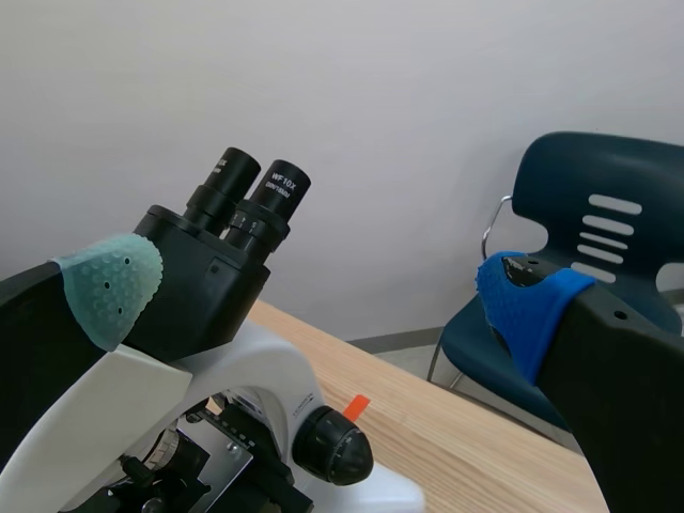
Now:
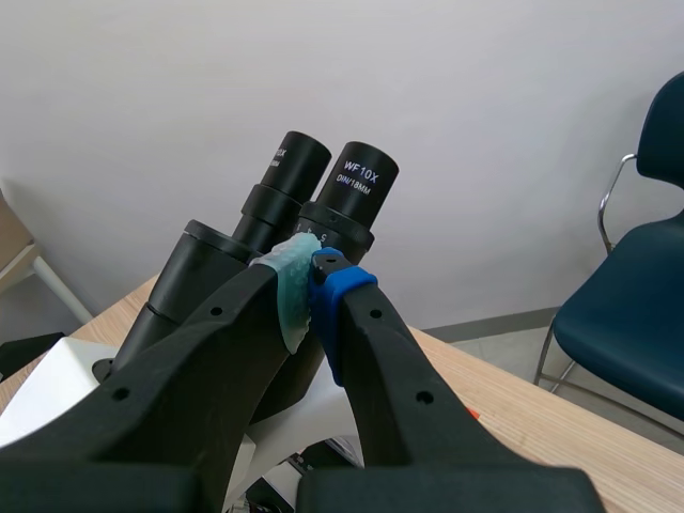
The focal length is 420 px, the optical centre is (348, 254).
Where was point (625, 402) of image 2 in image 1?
[499, 408]
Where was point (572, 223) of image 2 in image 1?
[462, 251]
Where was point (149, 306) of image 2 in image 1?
moved
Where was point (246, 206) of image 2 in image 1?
[191, 201]
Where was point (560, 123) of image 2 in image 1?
[454, 164]
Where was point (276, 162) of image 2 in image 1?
[218, 170]
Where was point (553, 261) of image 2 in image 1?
[445, 283]
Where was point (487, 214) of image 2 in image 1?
[391, 238]
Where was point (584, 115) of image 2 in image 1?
[473, 159]
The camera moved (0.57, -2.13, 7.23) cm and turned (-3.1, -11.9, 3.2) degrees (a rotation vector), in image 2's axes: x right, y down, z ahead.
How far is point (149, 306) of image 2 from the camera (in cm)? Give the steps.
Same point in image 1: it moved, so can't triangulate
Depth by eye ≈ 16.9 cm
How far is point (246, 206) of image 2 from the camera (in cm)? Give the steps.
Same point in image 1: (191, 201)
Lens distortion: small
Corrected for the turn = (191, 201) rotated by (3.1, 11.9, -3.2) degrees = (281, 187)
Shift in x = 281 - 246 = 35 px
Pixels from centre = 281 - 348 = -67 px
Depth = (focal length × move right - pixels from centre × move ahead) / shift = (420 × 0.57 - (-67) × 7.23) / 35 = (239.4 - (-484.41)) / 35 = 723.81 / 35 = 20.7 cm
